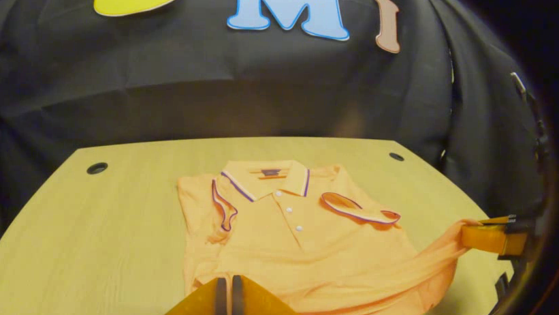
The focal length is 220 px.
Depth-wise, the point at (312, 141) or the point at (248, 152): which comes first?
The point at (248, 152).
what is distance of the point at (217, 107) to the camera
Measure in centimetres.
~56.0 cm.
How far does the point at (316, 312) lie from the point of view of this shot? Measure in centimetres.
~16.9 cm.
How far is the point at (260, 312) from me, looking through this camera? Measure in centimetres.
~8.6 cm.
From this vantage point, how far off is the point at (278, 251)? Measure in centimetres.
~25.5 cm.
